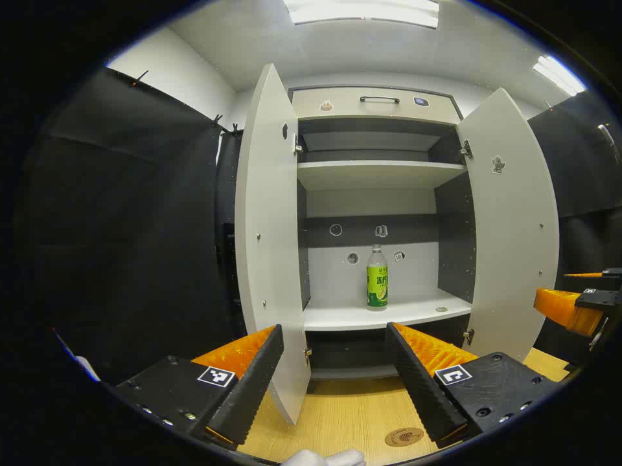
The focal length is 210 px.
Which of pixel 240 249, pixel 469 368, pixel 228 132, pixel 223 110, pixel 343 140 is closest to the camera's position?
pixel 469 368

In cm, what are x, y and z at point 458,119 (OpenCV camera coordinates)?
(40.7, -37.9, 39.2)

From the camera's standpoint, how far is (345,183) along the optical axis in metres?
0.619

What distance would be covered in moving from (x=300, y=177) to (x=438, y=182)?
1.462ft

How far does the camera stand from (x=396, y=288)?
2.169 feet

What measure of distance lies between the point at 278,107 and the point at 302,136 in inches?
10.44

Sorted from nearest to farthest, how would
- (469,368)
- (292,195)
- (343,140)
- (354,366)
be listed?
(469,368) < (292,195) < (354,366) < (343,140)

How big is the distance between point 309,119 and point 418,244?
57.7 cm

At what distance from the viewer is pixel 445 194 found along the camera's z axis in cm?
57.1

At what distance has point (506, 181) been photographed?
265 millimetres

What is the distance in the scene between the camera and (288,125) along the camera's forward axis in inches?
14.78

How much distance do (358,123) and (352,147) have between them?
0.587 ft

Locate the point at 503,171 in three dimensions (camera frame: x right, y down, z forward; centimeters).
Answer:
(39.0, -15.0, 26.9)

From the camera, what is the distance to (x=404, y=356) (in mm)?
93

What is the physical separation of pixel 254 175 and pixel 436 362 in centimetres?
25.9

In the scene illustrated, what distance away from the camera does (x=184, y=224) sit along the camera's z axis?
786mm

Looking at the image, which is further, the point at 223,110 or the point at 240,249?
the point at 223,110

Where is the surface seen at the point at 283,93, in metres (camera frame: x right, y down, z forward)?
(-0.063, -0.304, 0.311)

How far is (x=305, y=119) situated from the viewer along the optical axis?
46.2cm

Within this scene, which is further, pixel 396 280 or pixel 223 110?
pixel 223 110

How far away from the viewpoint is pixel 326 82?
1.147 m

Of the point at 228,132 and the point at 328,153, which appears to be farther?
the point at 228,132

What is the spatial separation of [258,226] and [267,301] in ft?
0.356
